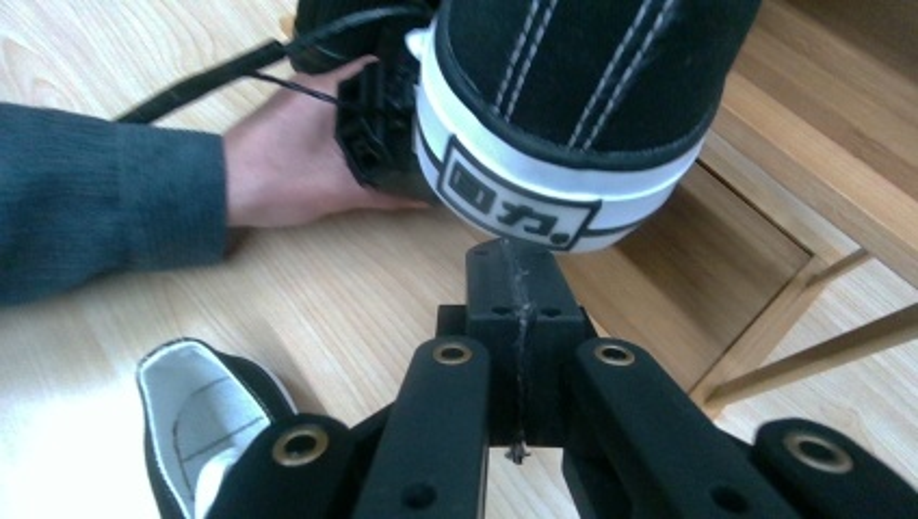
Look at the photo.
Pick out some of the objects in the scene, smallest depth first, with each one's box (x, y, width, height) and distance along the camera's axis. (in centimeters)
1. wooden shelf: [712, 0, 206, 283], 16.8 cm
2. wooden shelf: [559, 167, 251, 222], 33.9 cm

